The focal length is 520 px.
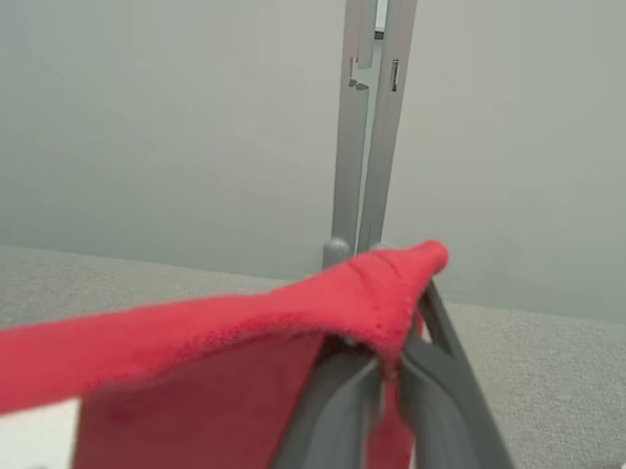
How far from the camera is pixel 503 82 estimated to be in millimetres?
612

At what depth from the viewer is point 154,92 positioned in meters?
0.695

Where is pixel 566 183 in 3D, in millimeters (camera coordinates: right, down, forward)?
(339, -68, 664)

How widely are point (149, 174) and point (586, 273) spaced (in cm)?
65.0

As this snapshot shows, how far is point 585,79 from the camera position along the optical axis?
59.1cm

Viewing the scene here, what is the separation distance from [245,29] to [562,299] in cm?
59.3

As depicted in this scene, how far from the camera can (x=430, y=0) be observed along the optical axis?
0.579m

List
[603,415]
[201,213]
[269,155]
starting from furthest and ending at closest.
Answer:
[201,213] → [269,155] → [603,415]

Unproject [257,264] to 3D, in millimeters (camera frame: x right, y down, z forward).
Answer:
(-84, 47, 819)

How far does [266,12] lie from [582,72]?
380 mm

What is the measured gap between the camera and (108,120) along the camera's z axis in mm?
727

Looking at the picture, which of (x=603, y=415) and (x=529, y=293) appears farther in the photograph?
(x=529, y=293)

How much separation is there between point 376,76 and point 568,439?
0.459m

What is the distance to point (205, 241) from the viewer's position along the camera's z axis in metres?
0.811

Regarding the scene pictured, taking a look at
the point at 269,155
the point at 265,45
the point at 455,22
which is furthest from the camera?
the point at 269,155

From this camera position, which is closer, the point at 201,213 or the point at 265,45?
the point at 265,45

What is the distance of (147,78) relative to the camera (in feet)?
2.248

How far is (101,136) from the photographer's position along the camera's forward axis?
743mm

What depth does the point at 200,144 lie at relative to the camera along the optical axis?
2.379 feet

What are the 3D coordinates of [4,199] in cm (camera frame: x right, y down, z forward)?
(-46.0, -5.3, 82.8)

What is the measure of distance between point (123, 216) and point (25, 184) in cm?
14.6

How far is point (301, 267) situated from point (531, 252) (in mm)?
345

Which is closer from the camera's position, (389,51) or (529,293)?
(389,51)
